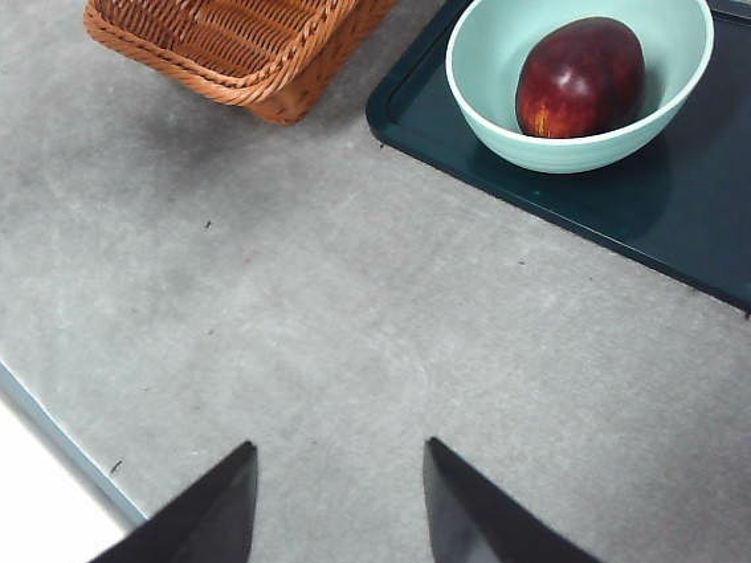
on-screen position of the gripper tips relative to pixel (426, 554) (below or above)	above
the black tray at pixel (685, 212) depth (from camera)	29.8 cm
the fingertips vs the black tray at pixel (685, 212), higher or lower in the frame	lower
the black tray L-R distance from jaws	right by 17.2 cm
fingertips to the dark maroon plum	24.3 cm
